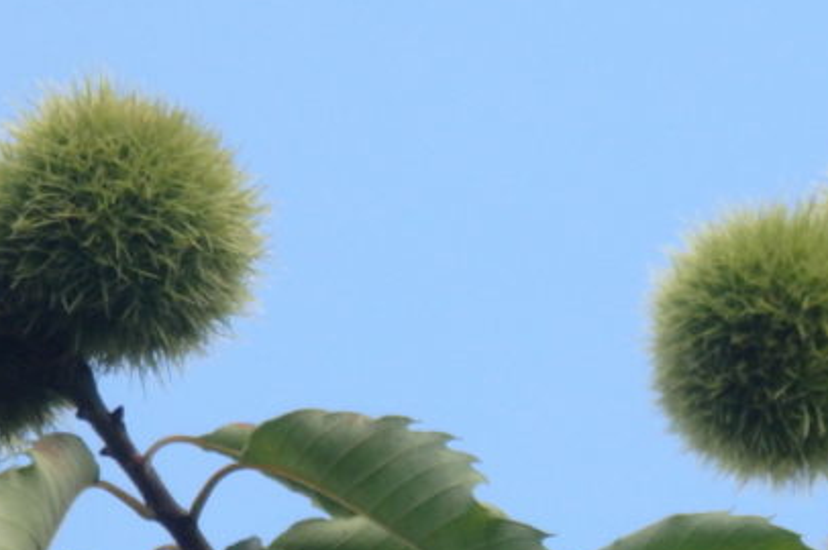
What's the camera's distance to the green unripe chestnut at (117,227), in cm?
73.4
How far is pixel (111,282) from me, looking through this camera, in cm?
73.6
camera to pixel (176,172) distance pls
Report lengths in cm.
75.8
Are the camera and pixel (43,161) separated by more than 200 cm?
No.
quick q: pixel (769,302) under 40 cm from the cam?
No.
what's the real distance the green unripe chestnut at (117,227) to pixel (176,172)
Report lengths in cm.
3.1
